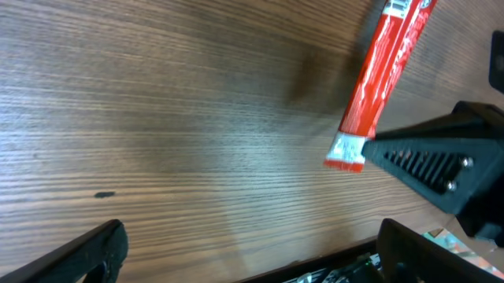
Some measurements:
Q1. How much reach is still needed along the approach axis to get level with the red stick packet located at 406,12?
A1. 10.4 cm

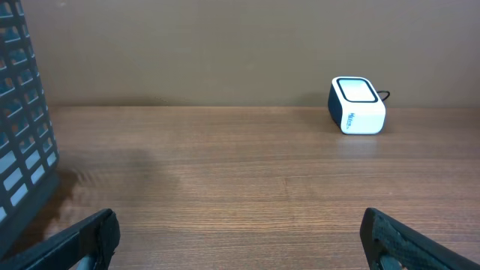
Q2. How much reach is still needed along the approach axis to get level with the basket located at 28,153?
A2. 17.7 cm

